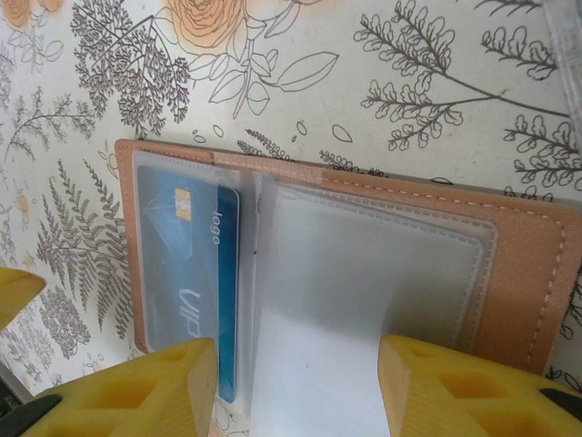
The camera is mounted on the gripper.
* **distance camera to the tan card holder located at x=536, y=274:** 7.6 cm
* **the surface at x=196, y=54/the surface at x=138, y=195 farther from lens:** The surface at x=138, y=195
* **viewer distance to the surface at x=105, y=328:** 20.7 cm
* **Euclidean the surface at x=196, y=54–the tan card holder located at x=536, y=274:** 12.0 cm
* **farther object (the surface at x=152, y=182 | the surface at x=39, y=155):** The surface at x=39, y=155
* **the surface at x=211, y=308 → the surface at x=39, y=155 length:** 16.0 cm
